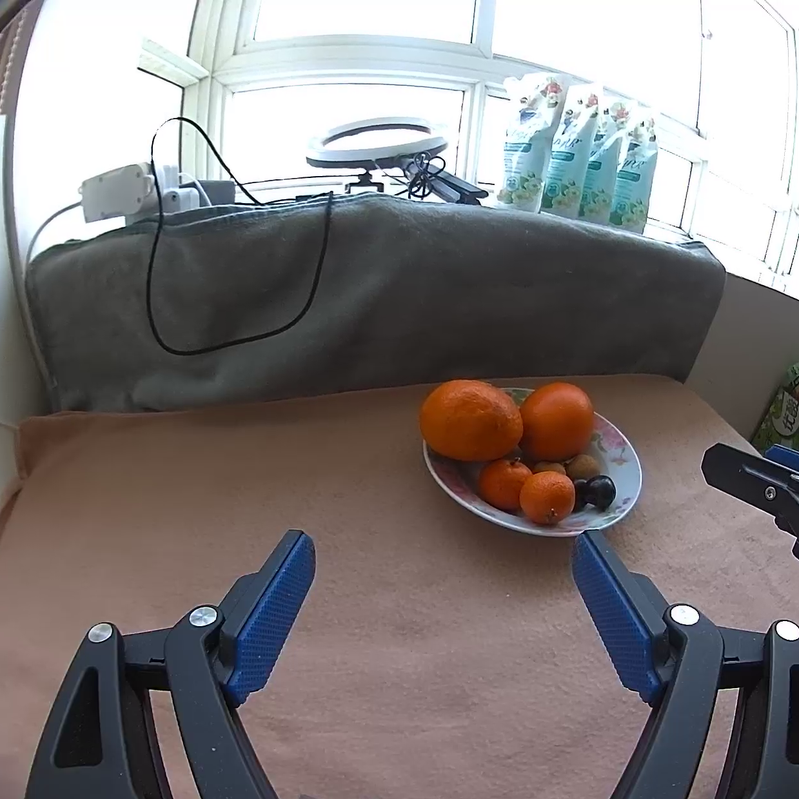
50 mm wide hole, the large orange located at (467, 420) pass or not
nope
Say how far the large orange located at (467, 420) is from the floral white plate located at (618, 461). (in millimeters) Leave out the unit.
147
